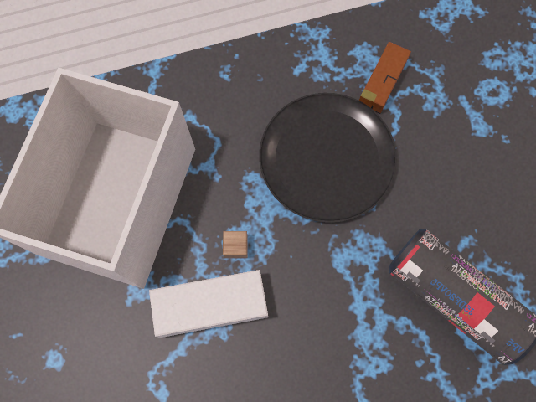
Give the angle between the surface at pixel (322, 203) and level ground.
2°

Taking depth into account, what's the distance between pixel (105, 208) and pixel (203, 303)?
5.6 inches

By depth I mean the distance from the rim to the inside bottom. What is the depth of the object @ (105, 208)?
4.2 inches

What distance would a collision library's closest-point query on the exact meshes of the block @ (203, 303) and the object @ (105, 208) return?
0.5 inches

